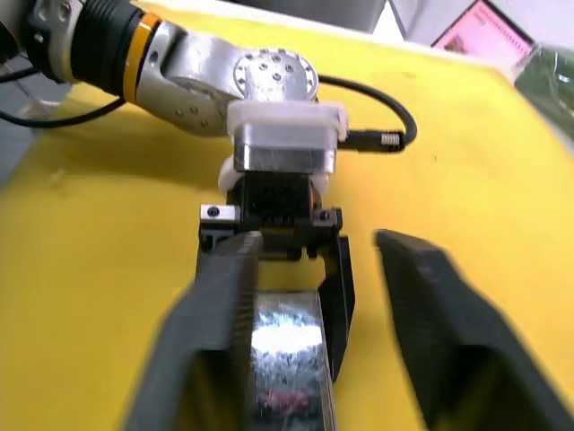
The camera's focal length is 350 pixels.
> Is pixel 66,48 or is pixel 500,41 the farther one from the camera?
Pixel 500,41.
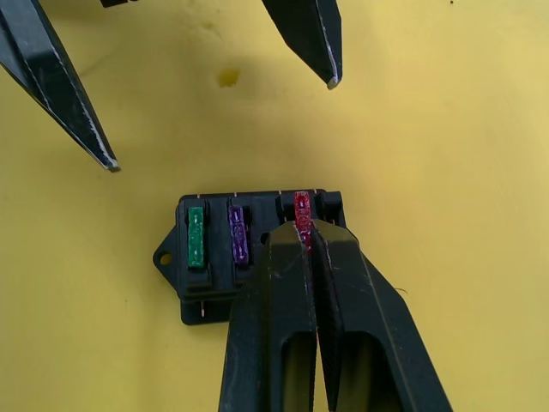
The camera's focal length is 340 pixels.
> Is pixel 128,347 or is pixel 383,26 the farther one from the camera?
Pixel 383,26.
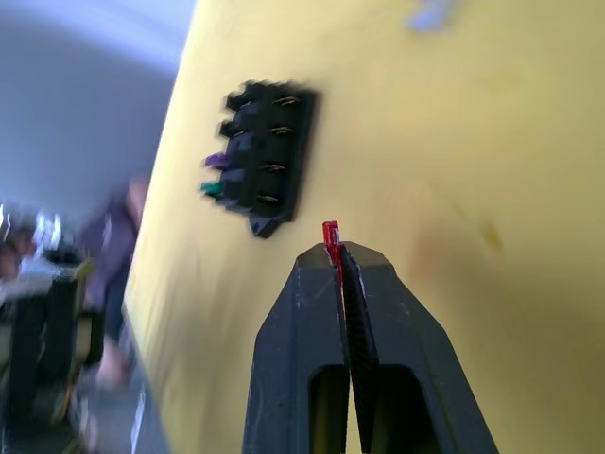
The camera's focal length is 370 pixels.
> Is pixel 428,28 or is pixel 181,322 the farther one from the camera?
Pixel 181,322.
